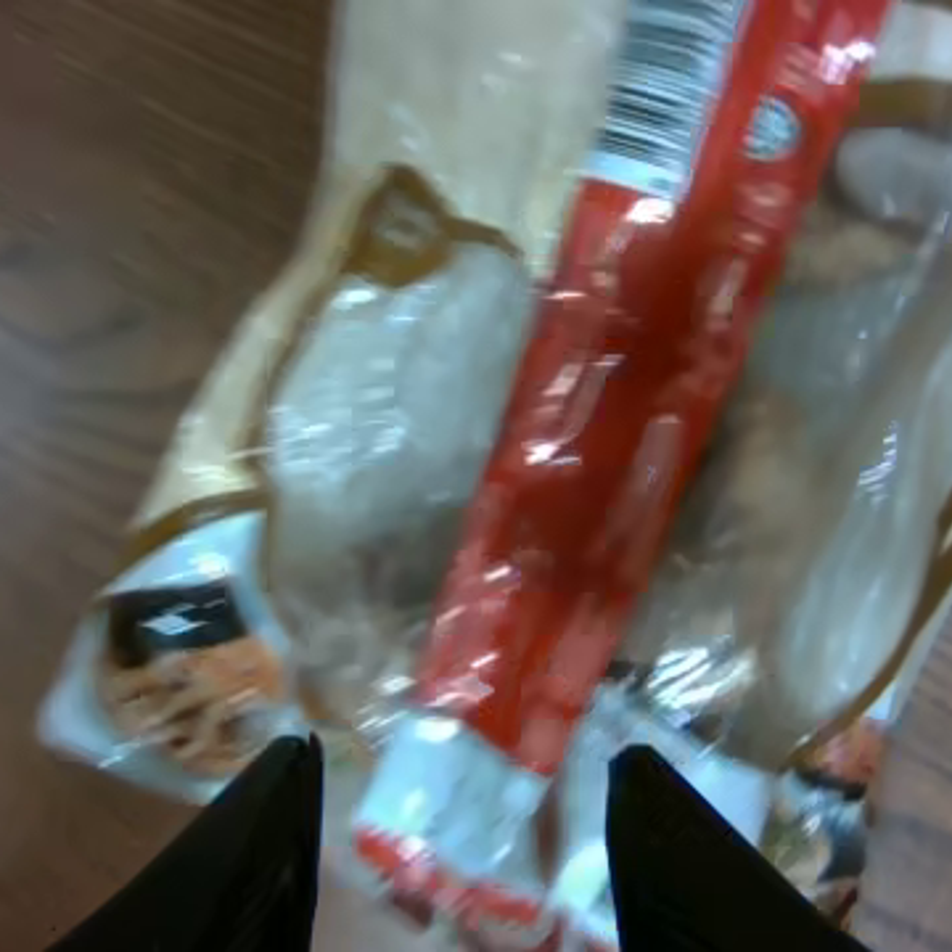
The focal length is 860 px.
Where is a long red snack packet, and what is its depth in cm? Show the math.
Location: (670, 265)
Edges: (512, 399), (694, 463)
Span in the image = sqrt((694 - 512)^2 + (463 - 399)^2) = 193 px
Actual span: about 2.8 cm
Distance = focal length * actual span / span in the image = 860 * 2.8 / 193 = 12.5 cm
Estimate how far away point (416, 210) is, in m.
0.15
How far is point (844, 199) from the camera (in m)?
0.12
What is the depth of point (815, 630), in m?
0.13
